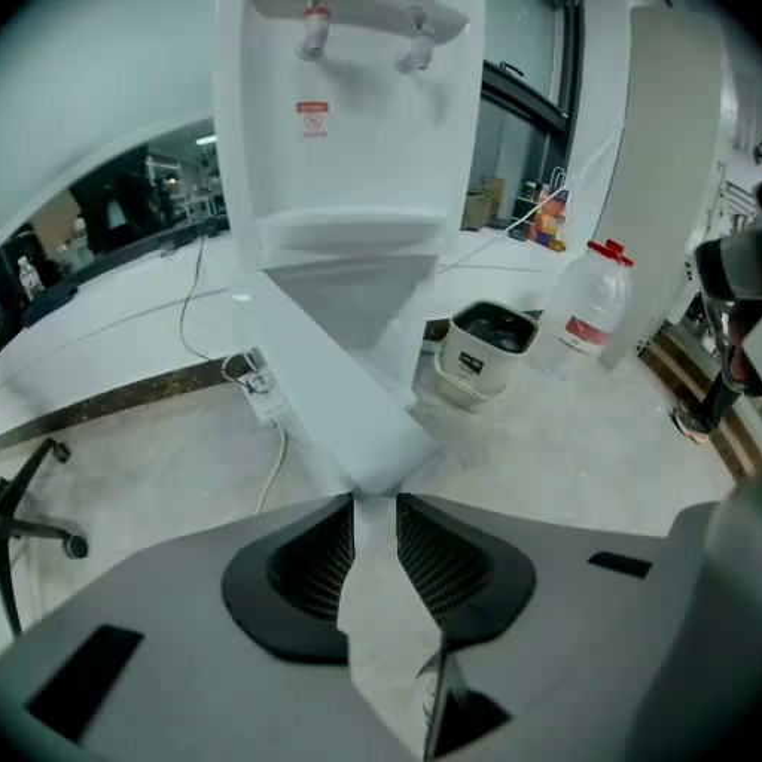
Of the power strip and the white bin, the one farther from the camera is the power strip.
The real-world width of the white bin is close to 171 mm.
